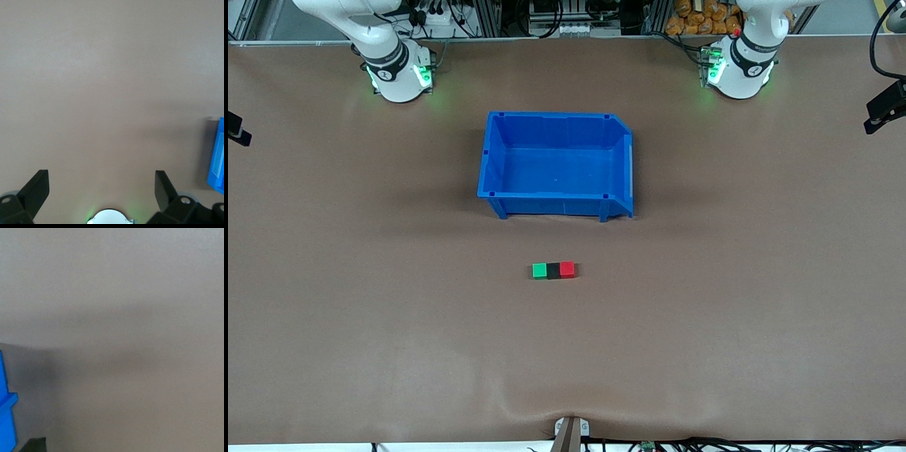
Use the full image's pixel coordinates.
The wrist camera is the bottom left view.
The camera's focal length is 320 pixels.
**Question:** Depth of the surface at column 143, row 336 from the viewer in mm?
**Answer:** 642 millimetres

**Question:** Could you estimate how far the surface at column 177, row 436 is from the camera in mm?
**Answer:** 689 millimetres

**Question:** how far is it the surface at column 128, row 248 to the surface at column 177, row 436
(Unit: mm)
**Answer:** 415 millimetres

**Question:** What's the 3D distance the surface at column 206, row 378 to the surface at column 143, row 316 in mm?
**Answer:** 185 millimetres

**Question:** What is the distance between the camera and the surface at column 46, row 268 in mm?
**Answer:** 642 millimetres

**Question:** depth from camera for the surface at column 143, row 316
(Unit: mm)
**Answer:** 631 millimetres

**Question:** dist the surface at column 143, row 336 to the surface at column 46, row 268 in mm?
**Answer:** 233 millimetres

